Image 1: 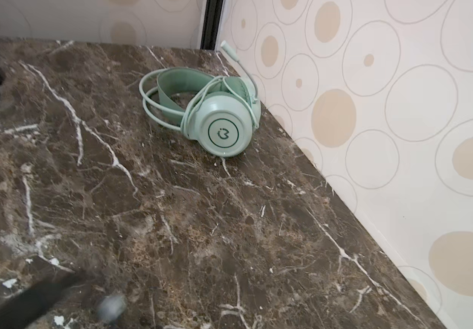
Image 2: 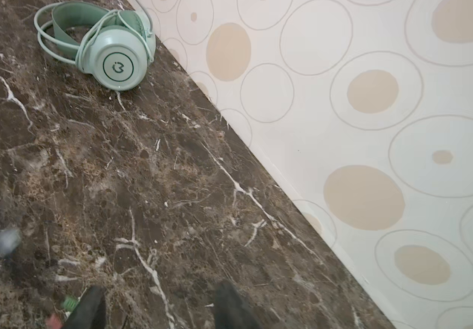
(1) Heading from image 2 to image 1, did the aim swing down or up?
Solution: up
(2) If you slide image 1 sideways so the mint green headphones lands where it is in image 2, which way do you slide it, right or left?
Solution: left
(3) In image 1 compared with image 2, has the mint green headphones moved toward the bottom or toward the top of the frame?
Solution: toward the bottom
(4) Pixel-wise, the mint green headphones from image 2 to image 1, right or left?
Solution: right
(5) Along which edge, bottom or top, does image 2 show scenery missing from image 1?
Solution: bottom
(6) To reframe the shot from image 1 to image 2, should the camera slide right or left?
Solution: right
